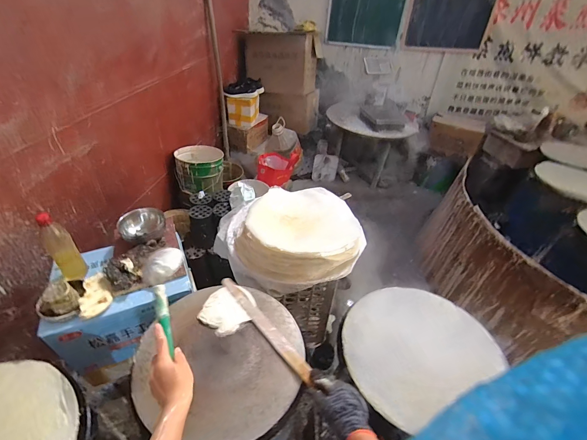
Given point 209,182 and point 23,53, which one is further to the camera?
point 209,182

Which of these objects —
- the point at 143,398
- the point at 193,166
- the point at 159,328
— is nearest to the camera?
the point at 159,328

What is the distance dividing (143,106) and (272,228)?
1.113m

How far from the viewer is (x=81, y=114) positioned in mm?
1193

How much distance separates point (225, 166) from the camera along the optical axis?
2.460m

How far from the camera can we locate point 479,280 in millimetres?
1636

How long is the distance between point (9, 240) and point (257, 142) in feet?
6.497

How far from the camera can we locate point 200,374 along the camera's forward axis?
2.095ft

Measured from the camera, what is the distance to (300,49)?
8.537 ft

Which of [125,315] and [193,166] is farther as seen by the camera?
[193,166]

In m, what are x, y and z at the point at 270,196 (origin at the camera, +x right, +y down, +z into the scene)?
(-0.084, -0.083, 1.074)

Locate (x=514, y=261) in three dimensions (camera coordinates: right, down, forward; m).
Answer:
(1.016, 0.192, 1.420)

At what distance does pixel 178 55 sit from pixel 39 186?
120.4cm

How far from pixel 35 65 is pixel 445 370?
60.04 inches

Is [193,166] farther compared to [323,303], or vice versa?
[193,166]

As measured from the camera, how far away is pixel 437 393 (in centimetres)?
65.3

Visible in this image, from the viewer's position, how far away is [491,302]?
157.3cm

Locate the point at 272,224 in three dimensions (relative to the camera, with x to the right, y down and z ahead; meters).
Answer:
(-0.070, 0.016, 0.965)

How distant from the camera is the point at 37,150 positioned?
3.443ft

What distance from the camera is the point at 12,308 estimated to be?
1037 mm

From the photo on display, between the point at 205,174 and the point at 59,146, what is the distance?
2.673ft

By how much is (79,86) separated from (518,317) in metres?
2.153

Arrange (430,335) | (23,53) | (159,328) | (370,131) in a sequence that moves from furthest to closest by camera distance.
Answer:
(370,131) > (23,53) > (430,335) > (159,328)
